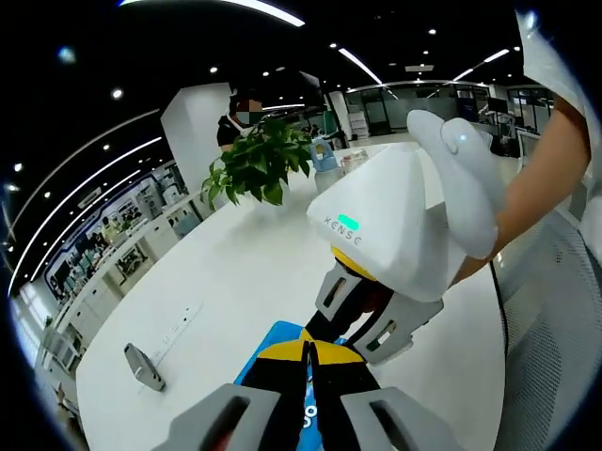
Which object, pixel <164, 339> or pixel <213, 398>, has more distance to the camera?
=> pixel <164, 339>
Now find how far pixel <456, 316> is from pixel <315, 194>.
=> around 64.5 centimeters
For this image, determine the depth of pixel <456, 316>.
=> around 21.1 centimeters
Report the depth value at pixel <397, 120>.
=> around 472.8 centimeters
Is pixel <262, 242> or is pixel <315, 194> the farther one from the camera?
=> pixel <315, 194>
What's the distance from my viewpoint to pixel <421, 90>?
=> around 373.9 centimeters
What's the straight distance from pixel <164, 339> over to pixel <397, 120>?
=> around 657.7 centimeters
